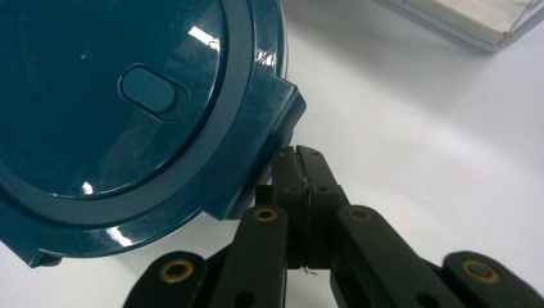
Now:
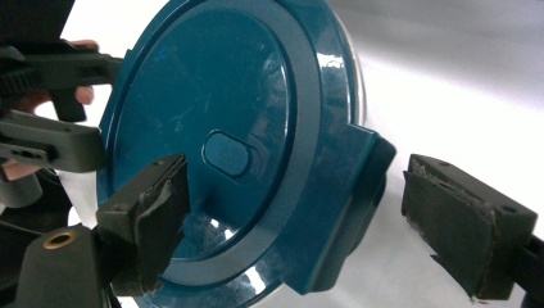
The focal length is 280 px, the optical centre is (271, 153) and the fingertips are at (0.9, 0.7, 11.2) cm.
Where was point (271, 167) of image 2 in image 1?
[198, 106]
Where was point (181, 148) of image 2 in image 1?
[89, 77]
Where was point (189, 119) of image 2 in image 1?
[102, 48]
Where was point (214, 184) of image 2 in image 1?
[131, 119]
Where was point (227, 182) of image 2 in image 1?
[147, 118]
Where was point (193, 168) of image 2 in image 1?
[103, 99]
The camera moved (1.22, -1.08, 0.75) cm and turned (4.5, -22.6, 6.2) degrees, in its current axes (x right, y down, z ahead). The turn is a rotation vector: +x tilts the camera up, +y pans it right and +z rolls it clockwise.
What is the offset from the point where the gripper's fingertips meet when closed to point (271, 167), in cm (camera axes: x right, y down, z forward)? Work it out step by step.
Same point in image 1: (198, 106)
Lens distortion: small
Corrected for the turn = (198, 106) rotated by (-4.5, 22.6, -6.2) degrees = (307, 131)
Parallax in x = 307 - 271 = 36 px
Pixels from centre = 307 - 271 = 36 px
Depth = (focal length * move right - pixels from centre * move ahead) / parallax = (280 * 1.22 - 36 * 0.75) / 36 = (341.6 - 27) / 36 = 314.6 / 36 = 8.7 cm
Right of the camera = (x - centre x) * depth / focal length = (271 - 271) * 8.7 / 280 = 0.0 cm
Down from the camera = (y - centre y) * depth / focal length = (167 - 153) * 8.7 / 280 = 0.4 cm
Offset = (right, down, depth) - fingertips = (0.0, 0.4, 8.7) - (0.9, 0.7, 11.2) = (-0.9, -0.3, -2.5) cm
Between the fingers? yes
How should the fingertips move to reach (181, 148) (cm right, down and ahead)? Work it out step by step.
Same point in image 1: (89, 77)
Lens distortion: small
Corrected for the turn = (89, 77) rotated by (-4.5, 22.6, -6.2) degrees = (216, 121)
Parallax in x = 216 - 181 = 35 px
Pixels from centre = 216 - 271 = -55 px
Depth = (focal length * move right - pixels from centre * move ahead) / parallax = (280 * 1.22 - (-55) * 0.75) / 35 = (341.6 - (-41.25)) / 35 = 382.85 / 35 = 10.9 cm
Right of the camera = (x - centre x) * depth / focal length = (181 - 271) * 10.9 / 280 = -3.5 cm
Down from the camera = (y - centre y) * depth / focal length = (148 - 153) * 10.9 / 280 = -0.2 cm
Offset = (right, down, depth) - fingertips = (-3.5, -0.2, 10.9) - (0.9, 0.7, 11.2) = (-4.4, -0.9, -0.3) cm
Between the fingers? maybe
